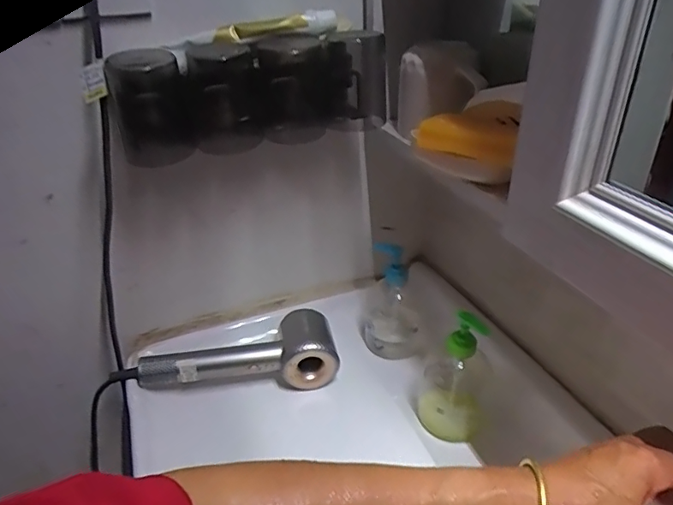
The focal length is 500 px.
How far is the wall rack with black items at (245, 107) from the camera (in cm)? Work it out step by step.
Edge pixels: (115, 110), (385, 82)
Real size: about 29.8 cm
Size in the image = sqrt((385 - 115)^2 + (110 - 82)^2) = 271 px
Depth = focal length * real size / size in the image = 500 * 29.8 / 271 = 55.0 cm
